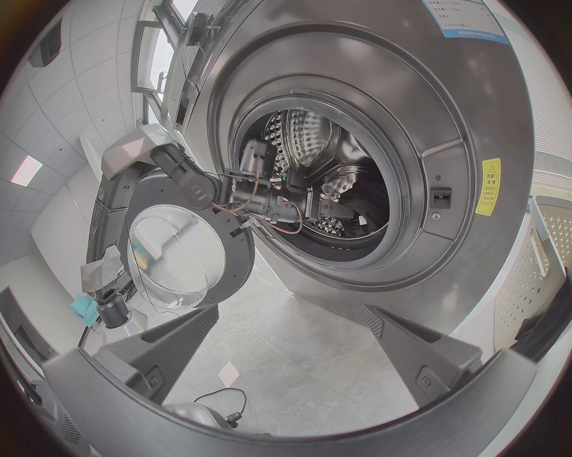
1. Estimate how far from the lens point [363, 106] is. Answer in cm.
10.8 centimetres
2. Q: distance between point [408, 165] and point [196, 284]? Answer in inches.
21.2 inches
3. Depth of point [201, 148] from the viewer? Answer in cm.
32.1 centimetres
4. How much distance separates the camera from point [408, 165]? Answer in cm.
11.6 centimetres
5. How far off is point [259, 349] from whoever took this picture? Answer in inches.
19.9 inches
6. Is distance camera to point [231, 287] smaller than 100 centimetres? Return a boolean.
true
